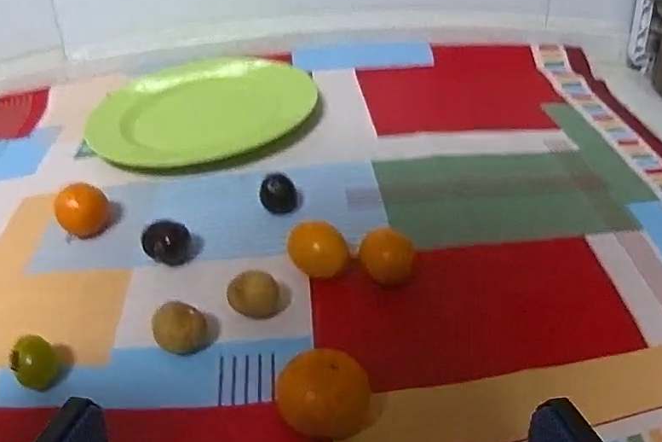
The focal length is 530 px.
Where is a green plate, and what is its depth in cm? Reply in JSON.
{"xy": [204, 112], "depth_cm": 47.8}
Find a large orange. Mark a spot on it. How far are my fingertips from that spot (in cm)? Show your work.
Where the fingertips would meet: pixel (322, 391), depth: about 12.9 cm
Large orange: pixel (321, 392), depth: about 21.0 cm
Ahead = object depth - fingertip depth = 21.0 - 12.9 = 8.1 cm
Right of the fingertips: about 0.0 cm
Down from the fingertips: about 2.3 cm
Distance = sqrt(ahead^2 + right^2 + down^2) = sqrt(8.1^2 + 0.0^2 + 2.3^2) = 8.4 cm
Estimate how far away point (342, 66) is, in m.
0.545
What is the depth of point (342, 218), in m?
0.349
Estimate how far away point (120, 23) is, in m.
0.531
